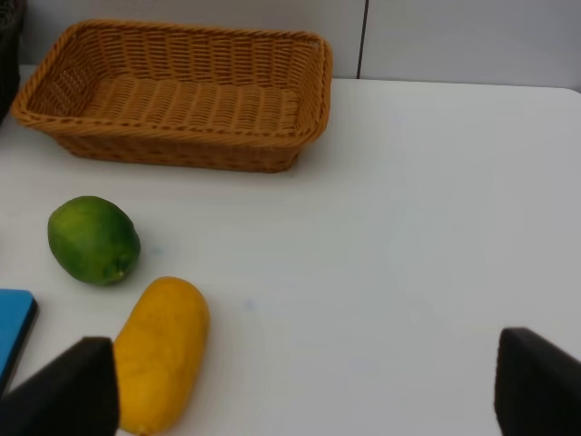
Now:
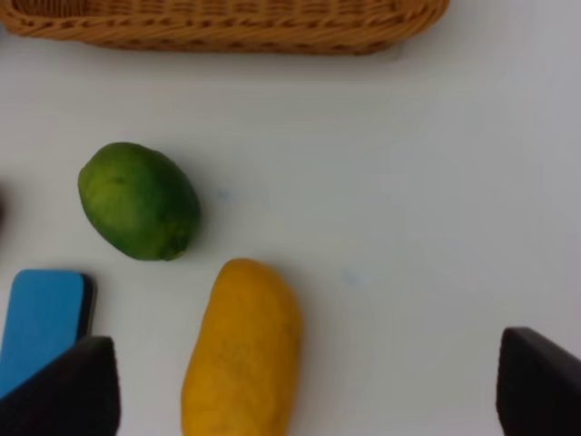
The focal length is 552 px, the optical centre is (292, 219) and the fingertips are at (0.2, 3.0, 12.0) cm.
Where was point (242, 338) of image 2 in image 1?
[164, 313]
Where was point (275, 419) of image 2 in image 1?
[182, 372]
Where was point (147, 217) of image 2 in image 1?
[102, 237]
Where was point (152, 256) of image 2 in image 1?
[97, 272]
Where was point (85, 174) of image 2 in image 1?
[58, 211]
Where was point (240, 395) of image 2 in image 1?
[156, 350]
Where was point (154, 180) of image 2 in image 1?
[112, 214]
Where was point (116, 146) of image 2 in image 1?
[85, 197]
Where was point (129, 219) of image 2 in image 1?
[88, 237]
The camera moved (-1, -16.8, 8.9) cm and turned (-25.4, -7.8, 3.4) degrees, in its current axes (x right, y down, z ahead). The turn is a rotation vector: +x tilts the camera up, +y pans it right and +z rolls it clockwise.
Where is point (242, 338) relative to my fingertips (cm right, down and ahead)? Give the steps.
In image 1: (164, 313)
Lens distortion: small
Without the rotation = (164, 313) rotated by (25.4, 7.8, -3.4) degrees = (239, 69)
Parallax in y = 69 − 338 = -269 px
Pixels from centre = 69 − 219 = -150 px
Depth = (focal length × move down − pixels from centre × move ahead) ÷ parallax = (552 × (-16.8) − (-150) × 8.9) ÷ (-269) = (-9273.6 − (-1335)) ÷ (-269) = -7938.6 ÷ (-269) = 29.5 cm
Right of the camera = (x − centre x) × depth ÷ focal length = (242 − 292) × 29.5 ÷ 552 = -2.7 cm
Down from the camera = (y − centre y) × depth ÷ focal length = (338 − 219) × 29.5 ÷ 552 = 6.4 cm
From the fingertips = (right, down, depth) − fingertips = (-2.7, 6.4, 29.5) − (0.2, 3.0, 12.0) = (-2.9, 3.4, 17.5) cm
Between the fingers? no
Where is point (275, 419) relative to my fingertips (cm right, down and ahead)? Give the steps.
In image 1: (182, 372)
Lens distortion: small
Without the rotation = (182, 372) rotated by (25.4, 7.8, -3.4) degrees = (263, 126)
Parallax in y = 126 − 419 = -293 px
Pixels from centre = 126 − 219 = -93 px
Depth = (focal length × move down − pixels from centre × move ahead) ÷ parallax = (552 × (-16.8) − (-93) × 8.9) ÷ (-293) = (-9273.6 − (-827.7)) ÷ (-293) = -8445.9 ÷ (-293) = 28.8 cm
Right of the camera = (x − centre x) × depth ÷ focal length = (275 − 292) × 28.8 ÷ 552 = -0.9 cm
Down from the camera = (y − centre y) × depth ÷ focal length = (419 − 219) × 28.8 ÷ 552 = 10.4 cm
From the fingertips = (right, down, depth) − fingertips = (-0.9, 10.4, 28.8) − (0.2, 3.0, 12.0) = (-1.1, 7.4, 16.8) cm
Between the fingers? no
